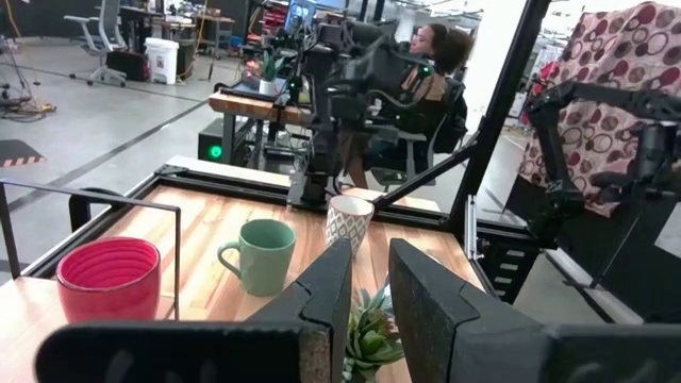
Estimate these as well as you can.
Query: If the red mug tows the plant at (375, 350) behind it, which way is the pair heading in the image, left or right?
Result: left
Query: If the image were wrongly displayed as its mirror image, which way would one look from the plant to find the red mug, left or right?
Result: right
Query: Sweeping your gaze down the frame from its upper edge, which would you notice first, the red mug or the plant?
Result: the red mug
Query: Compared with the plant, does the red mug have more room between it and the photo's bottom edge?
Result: yes
